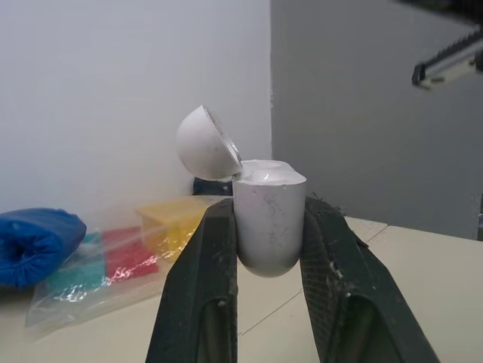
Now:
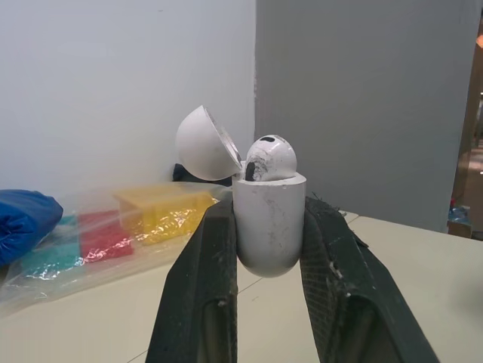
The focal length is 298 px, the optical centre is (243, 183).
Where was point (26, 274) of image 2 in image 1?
[53, 296]
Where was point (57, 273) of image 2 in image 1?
[84, 294]
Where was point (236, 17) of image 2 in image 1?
[250, 28]
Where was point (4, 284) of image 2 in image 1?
[31, 307]
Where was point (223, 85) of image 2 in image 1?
[239, 97]
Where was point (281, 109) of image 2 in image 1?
[298, 118]
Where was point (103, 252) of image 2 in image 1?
[130, 271]
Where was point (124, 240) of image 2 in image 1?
[151, 257]
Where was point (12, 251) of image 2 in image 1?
[38, 272]
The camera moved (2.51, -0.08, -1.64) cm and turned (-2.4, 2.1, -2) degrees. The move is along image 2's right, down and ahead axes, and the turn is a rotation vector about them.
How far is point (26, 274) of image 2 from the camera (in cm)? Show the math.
Match in image 1: (53, 296)
Lens distortion: small
Without the rotation = (53, 296) rotated by (2.4, -2.1, 2) degrees = (37, 278)
Parallax in x = 37 - 26 = 11 px
Pixels from centre = 37 - 243 = -206 px
Depth = (focal length · move right - pixels from centre · move ahead) / parallax = (298 · 2.51 - (-206) · (-1.64)) / 11 = (747.98 - 337.84) / 11 = 410.14 / 11 = 37.3 cm
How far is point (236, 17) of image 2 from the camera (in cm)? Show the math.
Match in image 1: (250, 28)
Lens distortion: small
Without the rotation = (250, 28) rotated by (2.4, -2.1, 2) degrees = (245, 12)
Parallax in x = 245 - 236 = 9 px, too small to triangulate
Depth ≈ 80.8 cm
